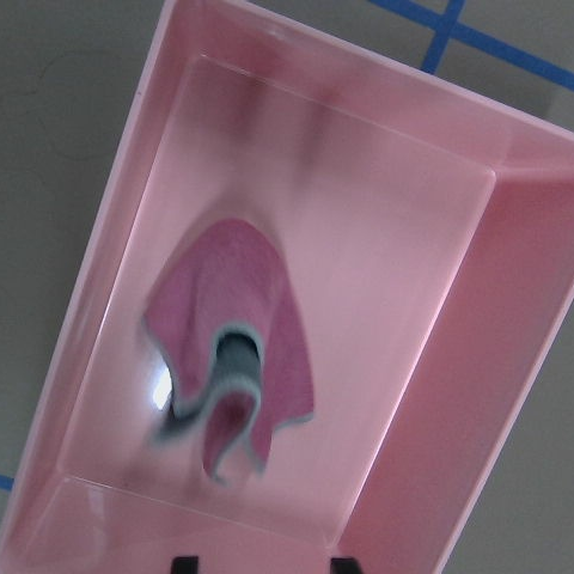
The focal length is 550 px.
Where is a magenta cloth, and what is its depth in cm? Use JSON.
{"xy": [226, 286], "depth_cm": 35.9}
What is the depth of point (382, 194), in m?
0.369
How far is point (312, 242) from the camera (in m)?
0.373
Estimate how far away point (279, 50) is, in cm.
29.0
